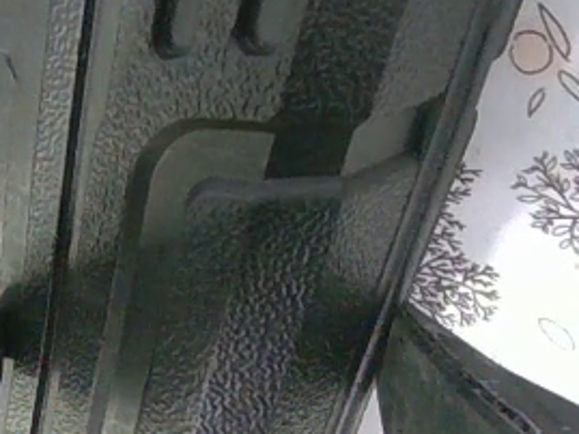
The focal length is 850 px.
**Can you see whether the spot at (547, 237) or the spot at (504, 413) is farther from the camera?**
the spot at (547, 237)

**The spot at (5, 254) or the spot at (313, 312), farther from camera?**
the spot at (5, 254)

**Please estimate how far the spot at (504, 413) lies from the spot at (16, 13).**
8.4 cm

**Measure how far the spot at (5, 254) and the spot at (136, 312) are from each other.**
3.0 cm

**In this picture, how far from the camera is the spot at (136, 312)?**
12.0 cm

